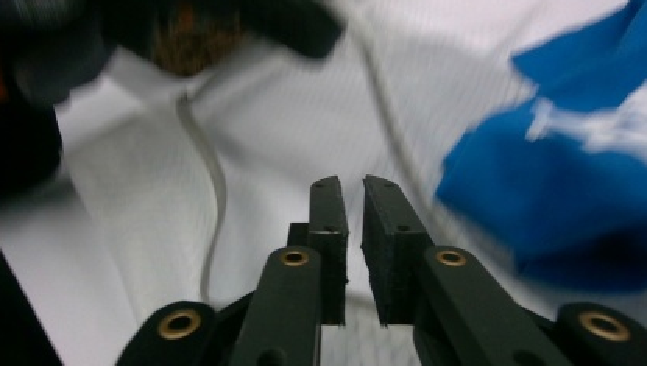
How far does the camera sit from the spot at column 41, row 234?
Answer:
Around 0.179 meters.
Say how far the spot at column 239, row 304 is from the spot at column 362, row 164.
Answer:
Around 0.134 meters.
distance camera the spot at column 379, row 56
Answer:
Around 0.252 meters.
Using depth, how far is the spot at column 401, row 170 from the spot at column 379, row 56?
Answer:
Around 0.112 meters.
